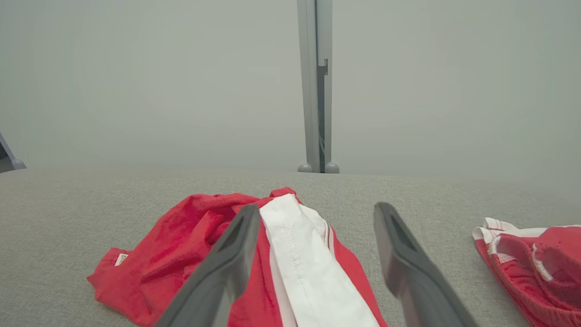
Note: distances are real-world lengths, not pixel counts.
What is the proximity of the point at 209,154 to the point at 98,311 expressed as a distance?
23.12 inches

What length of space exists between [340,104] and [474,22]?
1.037 feet

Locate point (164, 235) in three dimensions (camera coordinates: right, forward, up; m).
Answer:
(-0.115, 0.265, -0.066)

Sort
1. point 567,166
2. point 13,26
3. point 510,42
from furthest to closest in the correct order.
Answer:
point 13,26 > point 567,166 > point 510,42

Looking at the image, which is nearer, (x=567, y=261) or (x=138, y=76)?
(x=567, y=261)

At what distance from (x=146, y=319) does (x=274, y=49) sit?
586 millimetres

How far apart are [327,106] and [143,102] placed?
0.479 m

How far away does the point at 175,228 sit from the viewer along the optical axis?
10.68 inches

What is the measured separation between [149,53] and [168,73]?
0.195 feet

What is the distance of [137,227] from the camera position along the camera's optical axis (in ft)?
1.151

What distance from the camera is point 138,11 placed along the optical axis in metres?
0.692

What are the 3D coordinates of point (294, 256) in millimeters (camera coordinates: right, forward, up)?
(3, 207, -68)

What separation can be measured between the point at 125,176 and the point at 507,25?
77.5 centimetres

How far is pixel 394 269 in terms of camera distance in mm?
80

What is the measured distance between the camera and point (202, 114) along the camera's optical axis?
0.766m

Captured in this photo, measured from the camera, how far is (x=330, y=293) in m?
0.191

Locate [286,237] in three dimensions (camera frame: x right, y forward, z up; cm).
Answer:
(-0.4, 21.3, -5.6)

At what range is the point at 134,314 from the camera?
0.762 ft

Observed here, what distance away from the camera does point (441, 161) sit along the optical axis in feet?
2.276

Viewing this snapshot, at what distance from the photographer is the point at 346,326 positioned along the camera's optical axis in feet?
0.578

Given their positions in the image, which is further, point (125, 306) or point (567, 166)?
point (567, 166)

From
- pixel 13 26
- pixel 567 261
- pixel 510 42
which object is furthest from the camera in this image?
pixel 13 26

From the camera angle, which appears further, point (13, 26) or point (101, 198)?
point (13, 26)
